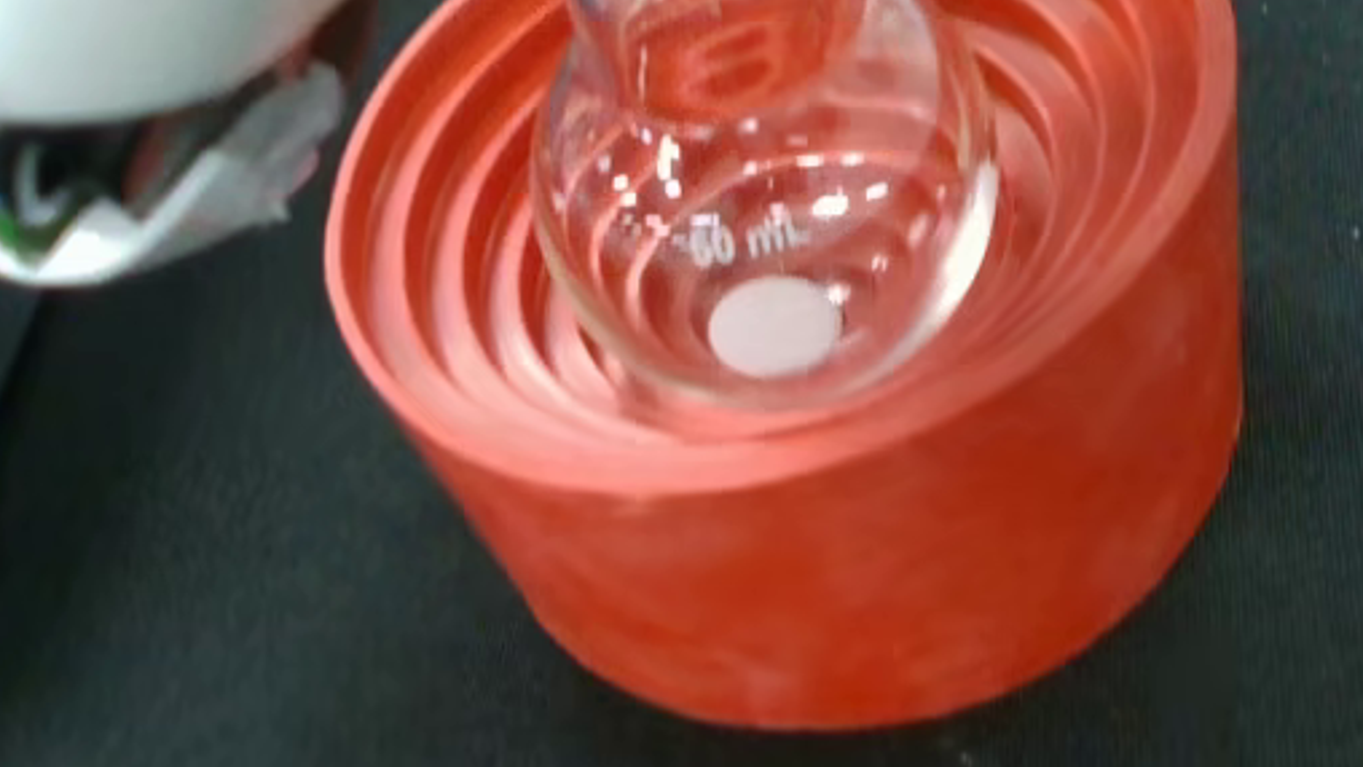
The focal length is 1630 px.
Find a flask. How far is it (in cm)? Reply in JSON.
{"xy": [763, 178], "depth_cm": 15.7}
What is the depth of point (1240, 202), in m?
0.202
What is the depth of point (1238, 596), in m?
0.175
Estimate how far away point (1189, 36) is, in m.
0.158
